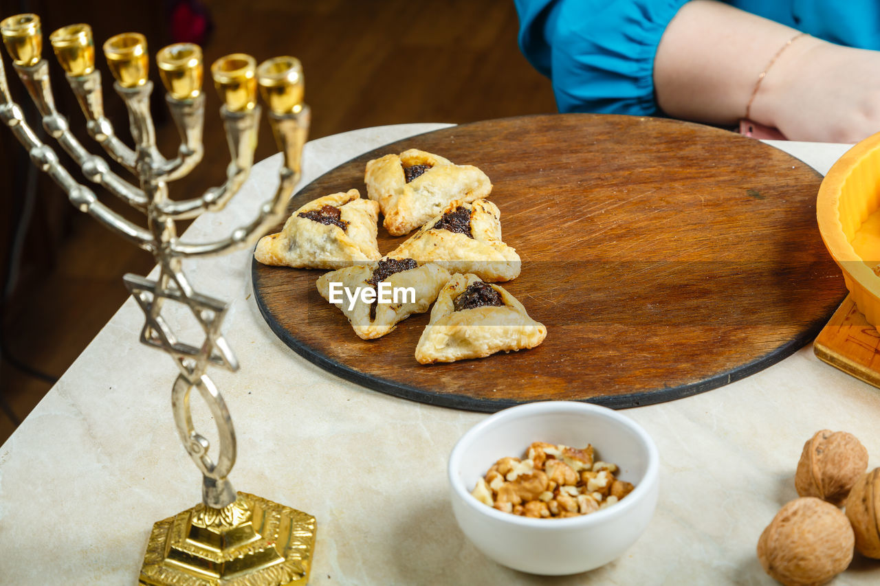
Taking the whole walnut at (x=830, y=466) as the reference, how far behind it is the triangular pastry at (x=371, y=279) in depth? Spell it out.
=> Nineteen centimetres
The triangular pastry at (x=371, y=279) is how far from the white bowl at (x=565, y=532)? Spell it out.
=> Twenty-eight centimetres
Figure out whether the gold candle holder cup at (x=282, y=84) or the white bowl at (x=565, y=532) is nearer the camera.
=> The gold candle holder cup
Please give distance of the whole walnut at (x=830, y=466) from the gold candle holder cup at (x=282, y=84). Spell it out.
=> Thirty-two centimetres
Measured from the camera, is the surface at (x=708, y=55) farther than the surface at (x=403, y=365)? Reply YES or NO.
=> YES
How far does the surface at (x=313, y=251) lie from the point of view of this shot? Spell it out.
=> Eighty-four centimetres
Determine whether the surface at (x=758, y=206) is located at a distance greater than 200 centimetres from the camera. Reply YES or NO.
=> NO
